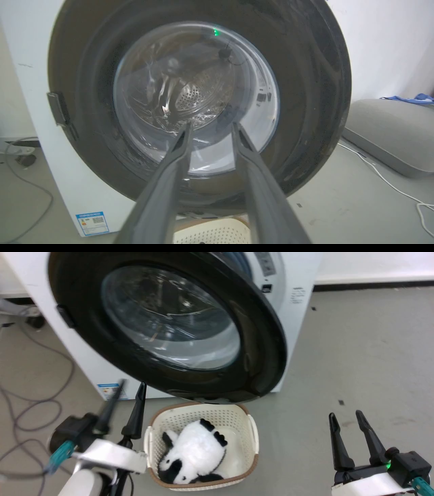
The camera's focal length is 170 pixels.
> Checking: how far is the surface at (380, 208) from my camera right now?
29.5 inches
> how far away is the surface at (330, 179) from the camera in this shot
34.7 inches
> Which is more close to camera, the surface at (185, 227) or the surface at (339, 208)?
the surface at (185, 227)
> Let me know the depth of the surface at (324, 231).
24.6 inches
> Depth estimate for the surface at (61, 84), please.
9.8 inches
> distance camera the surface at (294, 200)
28.9 inches
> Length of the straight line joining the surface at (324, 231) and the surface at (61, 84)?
35.8 inches
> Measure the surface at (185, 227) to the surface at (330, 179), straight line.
32.7 inches
